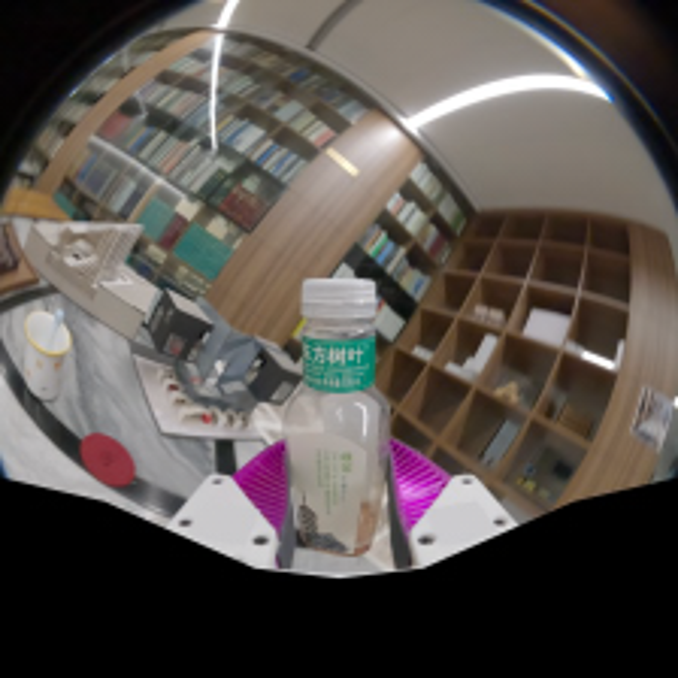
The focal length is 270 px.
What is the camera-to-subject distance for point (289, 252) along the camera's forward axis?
6.598ft

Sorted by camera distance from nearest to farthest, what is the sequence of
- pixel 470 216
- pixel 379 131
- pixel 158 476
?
pixel 158 476, pixel 379 131, pixel 470 216

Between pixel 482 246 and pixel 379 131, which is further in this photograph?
pixel 482 246

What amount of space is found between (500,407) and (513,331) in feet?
2.02

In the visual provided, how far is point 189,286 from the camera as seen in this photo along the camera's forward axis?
1.89 m

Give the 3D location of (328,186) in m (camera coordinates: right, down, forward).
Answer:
(-0.094, -1.296, 1.993)

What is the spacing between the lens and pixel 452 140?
6.712 feet

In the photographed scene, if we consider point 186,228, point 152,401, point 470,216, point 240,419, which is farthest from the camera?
point 470,216

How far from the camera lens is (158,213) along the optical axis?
1512 millimetres

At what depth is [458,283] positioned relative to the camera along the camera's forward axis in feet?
8.40

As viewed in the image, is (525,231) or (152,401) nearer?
(152,401)

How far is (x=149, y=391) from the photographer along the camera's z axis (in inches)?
16.14

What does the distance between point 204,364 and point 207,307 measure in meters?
0.12

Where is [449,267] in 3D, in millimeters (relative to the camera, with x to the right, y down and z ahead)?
(1203, -769, 2653)

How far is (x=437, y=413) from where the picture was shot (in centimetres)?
236.4

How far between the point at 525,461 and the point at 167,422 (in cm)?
231.4

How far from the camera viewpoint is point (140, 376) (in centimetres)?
42.5

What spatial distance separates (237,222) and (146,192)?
89.3 cm

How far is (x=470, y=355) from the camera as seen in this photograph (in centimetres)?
237.7

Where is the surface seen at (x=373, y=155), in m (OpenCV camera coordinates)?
(0.329, -1.744, 2.077)

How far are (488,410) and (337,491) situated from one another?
2.31 metres

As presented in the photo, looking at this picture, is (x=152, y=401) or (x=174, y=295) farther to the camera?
(x=174, y=295)

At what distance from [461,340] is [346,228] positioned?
4.723 ft
